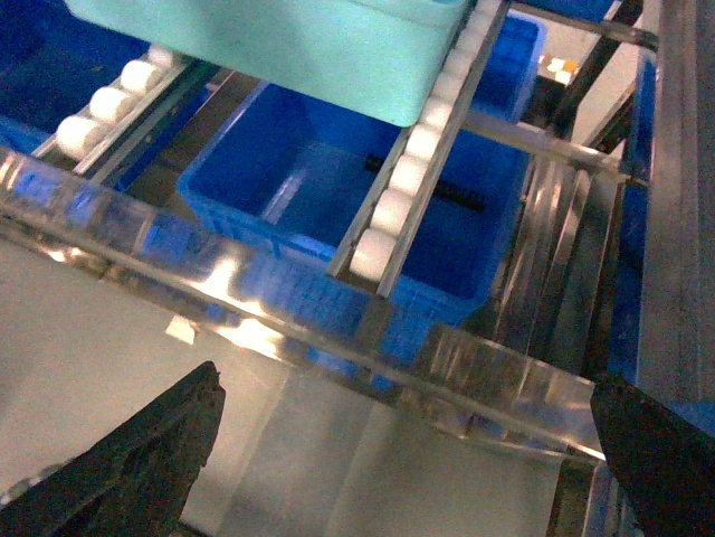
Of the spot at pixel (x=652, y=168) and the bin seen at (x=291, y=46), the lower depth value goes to the bin seen at (x=291, y=46).
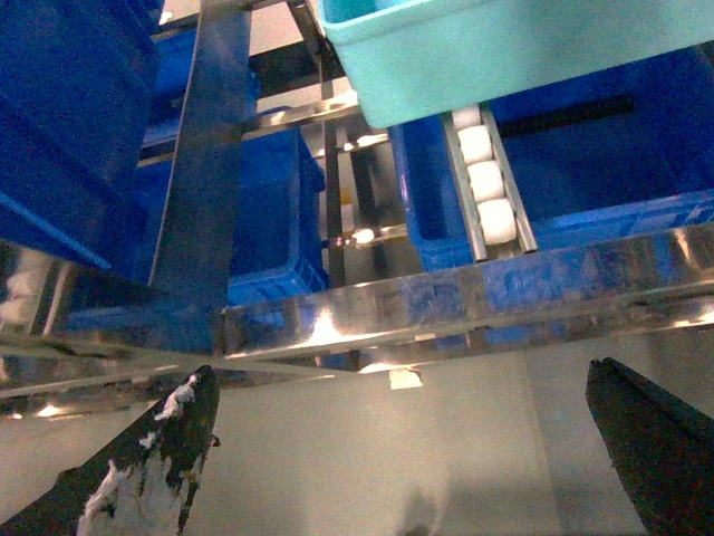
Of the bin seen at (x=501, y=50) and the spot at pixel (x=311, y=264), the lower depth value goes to the bin seen at (x=501, y=50).
